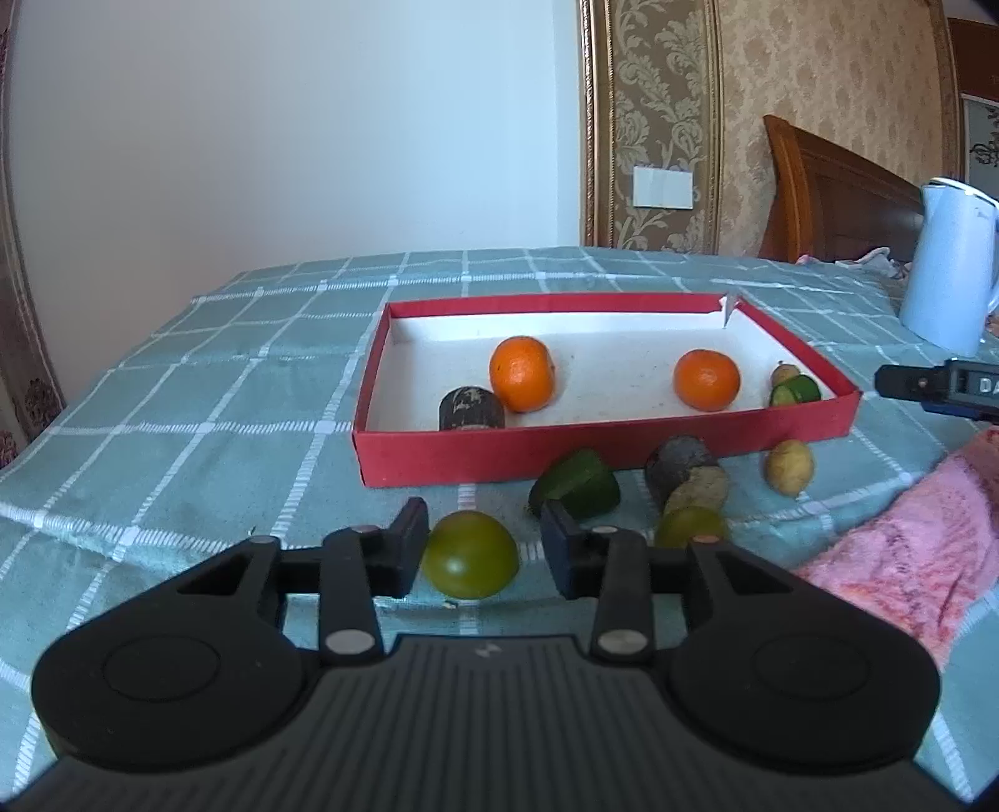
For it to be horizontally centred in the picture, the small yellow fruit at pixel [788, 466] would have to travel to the left.
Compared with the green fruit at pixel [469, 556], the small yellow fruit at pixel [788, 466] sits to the right in the photo.
